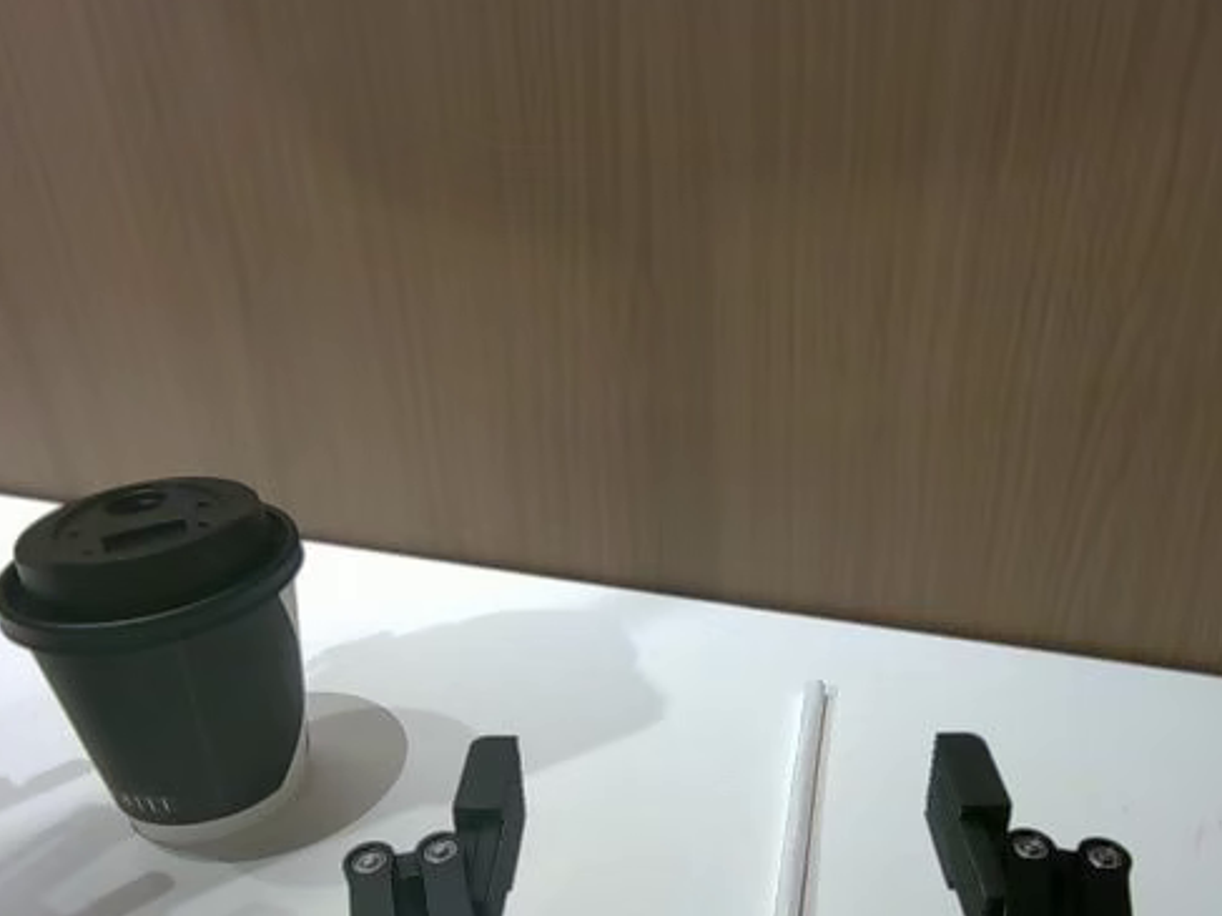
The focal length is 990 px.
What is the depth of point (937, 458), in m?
0.415
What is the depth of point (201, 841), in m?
0.339
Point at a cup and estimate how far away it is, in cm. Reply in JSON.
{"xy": [149, 596], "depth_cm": 28.9}
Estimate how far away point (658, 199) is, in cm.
40.5
